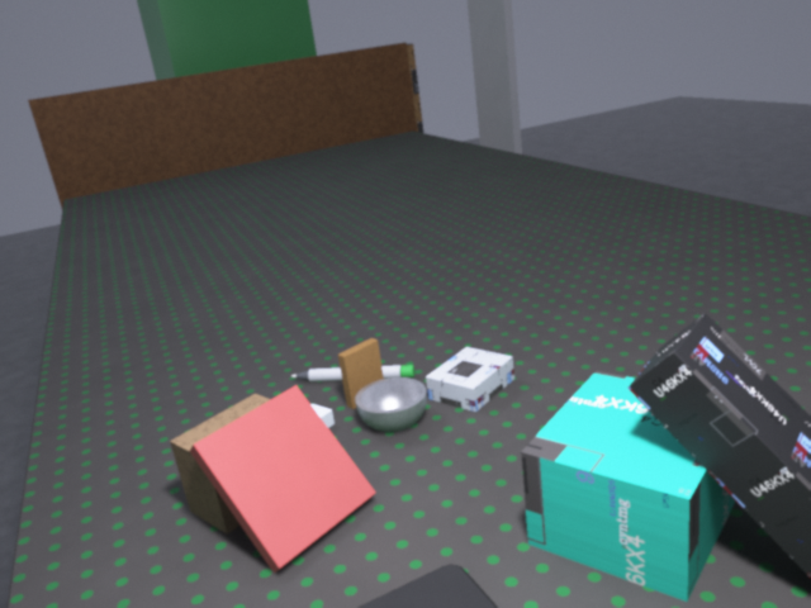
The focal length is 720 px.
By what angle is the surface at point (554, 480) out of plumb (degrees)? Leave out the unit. 0
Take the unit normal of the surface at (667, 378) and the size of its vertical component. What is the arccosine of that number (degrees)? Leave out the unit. 90
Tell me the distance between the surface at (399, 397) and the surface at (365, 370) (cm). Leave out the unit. 3.9
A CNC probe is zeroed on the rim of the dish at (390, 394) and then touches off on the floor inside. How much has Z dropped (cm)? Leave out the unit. 2.3
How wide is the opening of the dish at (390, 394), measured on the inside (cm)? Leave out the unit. 5.1
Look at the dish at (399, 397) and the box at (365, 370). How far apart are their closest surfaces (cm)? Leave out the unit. 1.4
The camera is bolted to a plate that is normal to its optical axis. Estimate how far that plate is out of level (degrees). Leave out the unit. 68
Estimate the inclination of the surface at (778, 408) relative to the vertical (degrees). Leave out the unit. 47
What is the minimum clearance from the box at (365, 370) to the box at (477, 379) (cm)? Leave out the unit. 4.5
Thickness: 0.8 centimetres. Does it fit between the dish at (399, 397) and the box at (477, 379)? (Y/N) Y
